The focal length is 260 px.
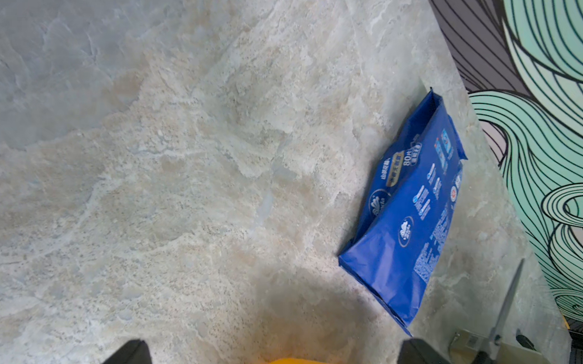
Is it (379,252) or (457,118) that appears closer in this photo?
(379,252)

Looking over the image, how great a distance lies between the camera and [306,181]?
0.739 feet

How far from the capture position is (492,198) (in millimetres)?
456

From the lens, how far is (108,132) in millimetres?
144

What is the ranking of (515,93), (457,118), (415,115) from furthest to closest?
(515,93) → (457,118) → (415,115)

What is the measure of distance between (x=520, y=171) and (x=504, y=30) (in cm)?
24.9

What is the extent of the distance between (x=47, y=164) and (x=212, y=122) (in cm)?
9.3

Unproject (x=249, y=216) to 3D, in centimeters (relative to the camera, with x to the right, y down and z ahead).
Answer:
(-3.2, 2.5, 19.1)

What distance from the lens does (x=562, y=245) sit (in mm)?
573

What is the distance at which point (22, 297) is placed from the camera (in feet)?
0.377

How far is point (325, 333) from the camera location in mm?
222

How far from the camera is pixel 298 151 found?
0.732 ft

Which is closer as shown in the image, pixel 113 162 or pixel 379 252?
pixel 113 162

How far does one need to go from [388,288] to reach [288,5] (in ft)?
0.820

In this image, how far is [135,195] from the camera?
14.9 centimetres

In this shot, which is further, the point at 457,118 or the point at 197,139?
the point at 457,118

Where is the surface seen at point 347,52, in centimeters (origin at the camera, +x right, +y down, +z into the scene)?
(5.3, -11.7, 27.0)

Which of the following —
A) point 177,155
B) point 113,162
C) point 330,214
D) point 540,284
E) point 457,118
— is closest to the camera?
point 113,162

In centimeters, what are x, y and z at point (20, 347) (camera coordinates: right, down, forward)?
(-13.1, 7.4, 11.2)

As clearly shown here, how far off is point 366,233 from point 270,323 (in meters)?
0.108

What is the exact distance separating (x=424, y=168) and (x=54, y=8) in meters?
0.286

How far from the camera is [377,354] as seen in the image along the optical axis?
25.9cm

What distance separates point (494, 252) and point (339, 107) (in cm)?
38.7
